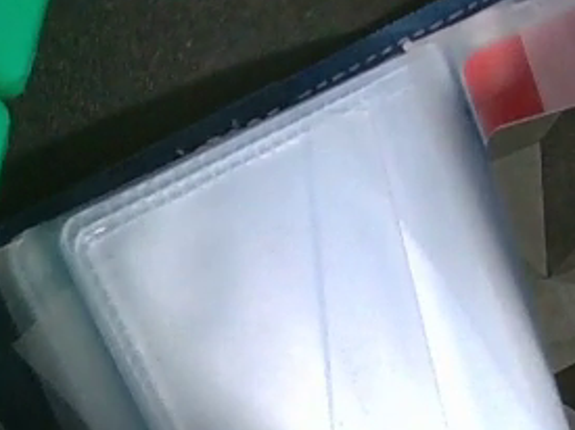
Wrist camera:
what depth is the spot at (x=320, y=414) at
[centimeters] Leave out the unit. 11.4
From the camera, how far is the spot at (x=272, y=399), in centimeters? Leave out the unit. 11.1
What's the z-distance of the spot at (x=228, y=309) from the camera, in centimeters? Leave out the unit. 11.0
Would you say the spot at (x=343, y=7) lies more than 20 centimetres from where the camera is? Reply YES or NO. NO
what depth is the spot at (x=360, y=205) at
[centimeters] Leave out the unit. 11.9
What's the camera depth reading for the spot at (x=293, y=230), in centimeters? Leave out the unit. 11.4
